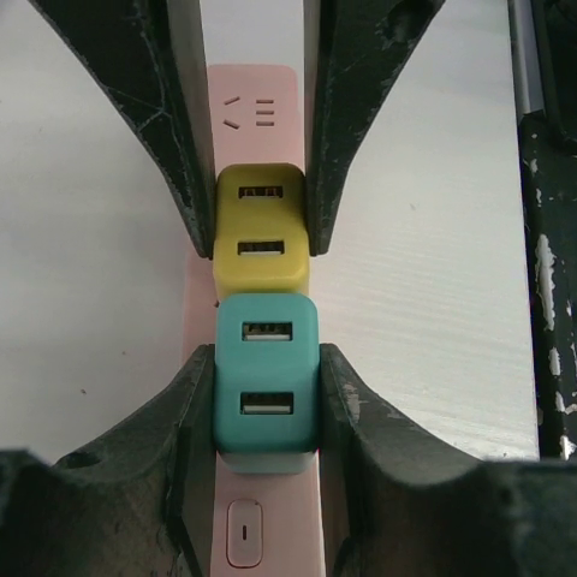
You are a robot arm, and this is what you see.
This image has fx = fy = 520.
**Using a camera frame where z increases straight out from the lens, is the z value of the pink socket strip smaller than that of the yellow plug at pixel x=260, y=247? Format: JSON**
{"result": "no"}

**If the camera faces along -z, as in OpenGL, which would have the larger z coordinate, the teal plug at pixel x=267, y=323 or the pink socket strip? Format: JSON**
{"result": "the teal plug"}

